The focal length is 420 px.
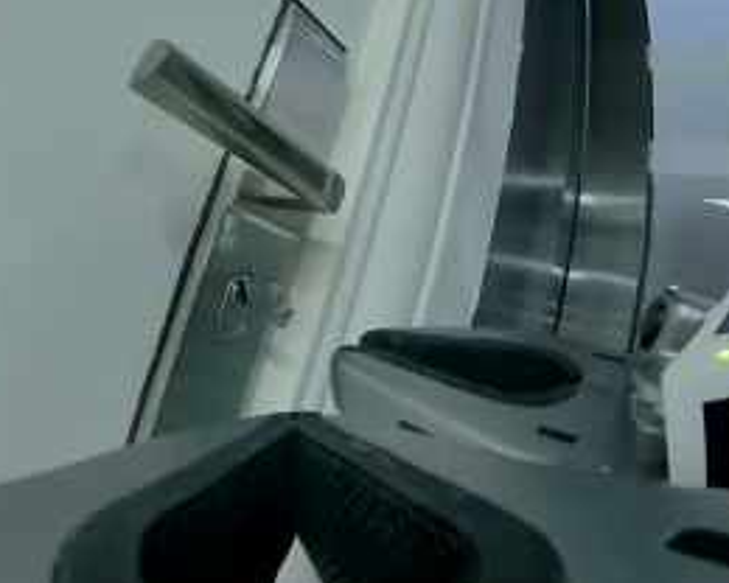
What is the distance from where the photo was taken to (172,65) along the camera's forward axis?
12.5 centimetres

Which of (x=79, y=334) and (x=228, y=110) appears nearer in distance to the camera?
(x=228, y=110)

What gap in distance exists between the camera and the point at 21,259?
14.9 cm

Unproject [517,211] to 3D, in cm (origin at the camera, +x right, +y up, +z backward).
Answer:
(20.6, 10.2, -55.6)

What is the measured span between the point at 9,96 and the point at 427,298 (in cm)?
31.1

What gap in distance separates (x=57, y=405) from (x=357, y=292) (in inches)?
7.89

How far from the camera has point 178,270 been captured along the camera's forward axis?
217 mm

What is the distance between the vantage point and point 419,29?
317mm

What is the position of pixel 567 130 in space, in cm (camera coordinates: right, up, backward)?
(27.9, 20.5, -52.9)

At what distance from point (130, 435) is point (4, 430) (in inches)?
2.71

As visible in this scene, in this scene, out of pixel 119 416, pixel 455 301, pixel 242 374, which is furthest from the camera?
pixel 455 301

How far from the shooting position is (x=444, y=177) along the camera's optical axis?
351 mm

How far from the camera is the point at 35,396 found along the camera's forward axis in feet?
0.54

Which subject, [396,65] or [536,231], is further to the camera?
[536,231]

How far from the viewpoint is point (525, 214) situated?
55.9 cm

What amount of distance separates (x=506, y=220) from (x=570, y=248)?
0.12 m

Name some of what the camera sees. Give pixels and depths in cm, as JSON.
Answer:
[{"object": "key", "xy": [234, 306], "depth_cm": 24.6}]

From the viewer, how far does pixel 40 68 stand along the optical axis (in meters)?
0.13
